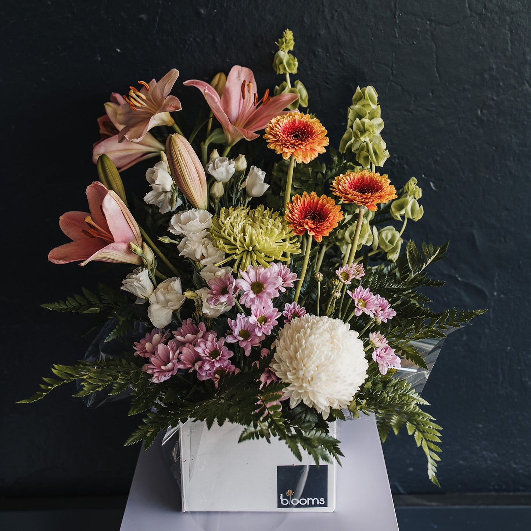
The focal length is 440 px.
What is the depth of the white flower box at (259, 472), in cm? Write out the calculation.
Opposite edges: (168, 464), (335, 464)
True size ≈ 29.5 cm
Size in the image = 335 - 168 = 167 px
Distance = focal length * true size / size in the image = 440 * 29.5 / 167 = 77.7 cm
